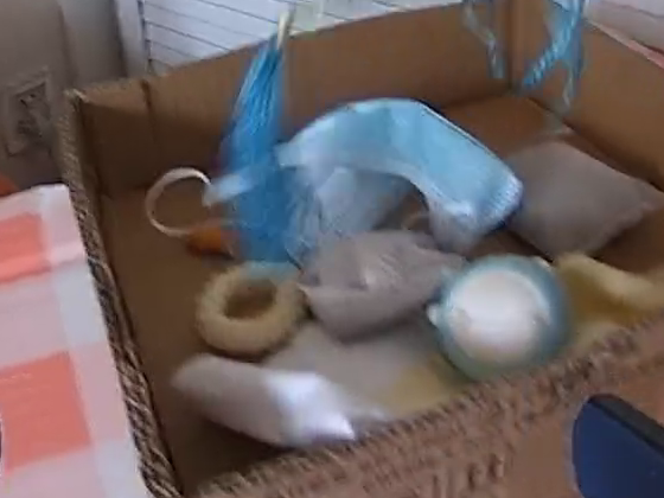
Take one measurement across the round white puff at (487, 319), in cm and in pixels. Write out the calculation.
Physical span ≈ 4.6 cm
Edges: (437, 338), (566, 291)
Span in the image = √((566 − 437)² + (338 − 291)²) = 137 px
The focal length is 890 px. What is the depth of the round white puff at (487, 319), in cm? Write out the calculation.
Depth = focal length × physical span / span in the image = 890 × 4.6 / 137 = 29.9 cm
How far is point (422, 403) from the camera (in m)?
0.274
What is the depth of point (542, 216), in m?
0.353
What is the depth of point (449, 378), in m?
0.285
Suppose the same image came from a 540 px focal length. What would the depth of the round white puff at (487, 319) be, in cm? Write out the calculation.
Depth = focal length × physical span / span in the image = 540 × 4.6 / 137 = 18.1 cm
